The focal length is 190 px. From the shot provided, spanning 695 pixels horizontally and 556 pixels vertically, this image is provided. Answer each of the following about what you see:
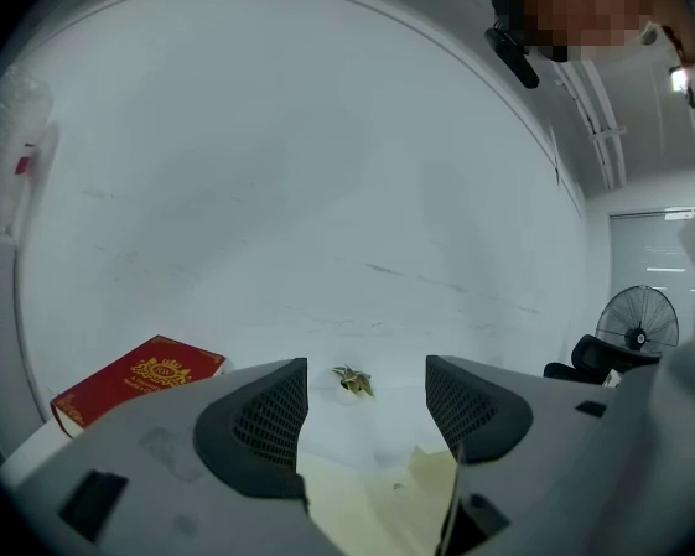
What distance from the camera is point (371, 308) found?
423 millimetres

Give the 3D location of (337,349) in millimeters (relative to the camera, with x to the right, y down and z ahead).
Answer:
(-24, 162, 409)

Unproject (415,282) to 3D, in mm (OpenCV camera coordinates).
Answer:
(171, 14, 450)

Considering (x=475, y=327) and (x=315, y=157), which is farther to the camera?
(x=475, y=327)

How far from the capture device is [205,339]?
331 millimetres

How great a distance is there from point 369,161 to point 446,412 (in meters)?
0.469

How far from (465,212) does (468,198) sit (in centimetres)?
5.5

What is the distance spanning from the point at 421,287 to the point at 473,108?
777 mm

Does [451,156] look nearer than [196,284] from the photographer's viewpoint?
No

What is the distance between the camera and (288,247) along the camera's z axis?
364 mm

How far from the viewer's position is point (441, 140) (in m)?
0.446

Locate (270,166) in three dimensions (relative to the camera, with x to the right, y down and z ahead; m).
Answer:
(-0.162, -0.226, 0.337)

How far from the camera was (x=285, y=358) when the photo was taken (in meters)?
0.379

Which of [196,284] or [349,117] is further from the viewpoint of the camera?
[349,117]

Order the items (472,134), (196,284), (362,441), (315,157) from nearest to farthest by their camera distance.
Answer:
(196,284), (315,157), (362,441), (472,134)

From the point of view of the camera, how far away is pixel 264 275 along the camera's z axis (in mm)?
356

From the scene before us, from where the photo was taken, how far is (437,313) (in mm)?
478

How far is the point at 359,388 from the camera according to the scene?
1.170ft

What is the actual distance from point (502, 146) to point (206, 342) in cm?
119.6

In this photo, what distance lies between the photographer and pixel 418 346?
46.8cm

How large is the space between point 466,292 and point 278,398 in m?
0.587

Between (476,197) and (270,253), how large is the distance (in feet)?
2.055

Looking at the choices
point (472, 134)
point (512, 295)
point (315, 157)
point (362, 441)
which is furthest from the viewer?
point (512, 295)
